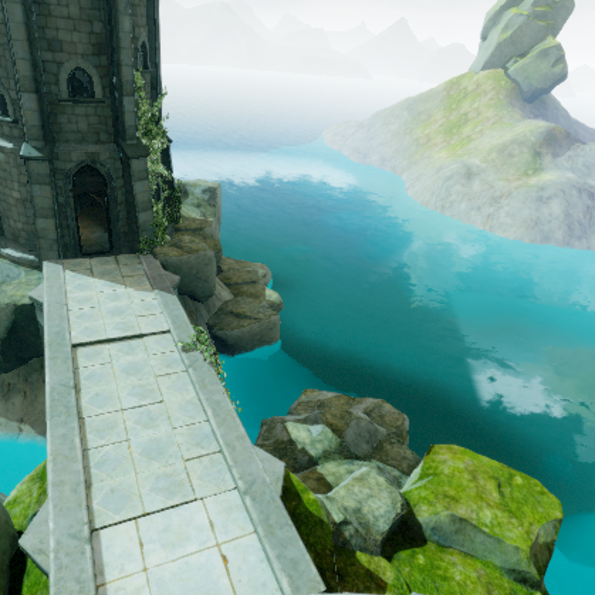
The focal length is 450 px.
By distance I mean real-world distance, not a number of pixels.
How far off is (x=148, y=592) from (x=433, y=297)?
110ft

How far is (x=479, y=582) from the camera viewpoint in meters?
10.8

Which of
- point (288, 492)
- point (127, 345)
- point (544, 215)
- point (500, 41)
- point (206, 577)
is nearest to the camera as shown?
point (206, 577)

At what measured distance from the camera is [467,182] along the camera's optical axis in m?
46.3

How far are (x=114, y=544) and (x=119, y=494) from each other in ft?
3.30

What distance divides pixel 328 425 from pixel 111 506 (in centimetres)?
814

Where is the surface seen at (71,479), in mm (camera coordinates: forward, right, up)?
(8613, -4491, -3610)

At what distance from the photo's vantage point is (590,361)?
34134 mm

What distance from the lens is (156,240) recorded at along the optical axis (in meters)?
18.4

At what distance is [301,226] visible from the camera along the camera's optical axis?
54.1 m

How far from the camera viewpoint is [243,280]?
85.3 feet

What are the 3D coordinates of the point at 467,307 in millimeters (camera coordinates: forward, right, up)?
(36672, 13172, -832)

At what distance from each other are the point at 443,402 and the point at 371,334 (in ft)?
31.4

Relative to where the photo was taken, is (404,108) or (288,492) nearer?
(288,492)

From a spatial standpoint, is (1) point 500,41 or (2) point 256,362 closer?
(2) point 256,362

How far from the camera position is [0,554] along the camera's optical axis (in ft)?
25.2

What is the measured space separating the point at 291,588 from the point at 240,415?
11828 millimetres

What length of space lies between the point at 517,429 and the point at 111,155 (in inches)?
1068

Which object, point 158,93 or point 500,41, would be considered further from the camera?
point 500,41

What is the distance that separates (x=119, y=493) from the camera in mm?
8696

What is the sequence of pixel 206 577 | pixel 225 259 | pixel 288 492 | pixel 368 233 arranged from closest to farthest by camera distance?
pixel 206 577, pixel 288 492, pixel 225 259, pixel 368 233

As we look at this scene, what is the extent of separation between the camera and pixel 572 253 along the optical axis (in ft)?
133

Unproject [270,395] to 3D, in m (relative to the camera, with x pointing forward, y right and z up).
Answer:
(21.97, -1.38, -4.79)
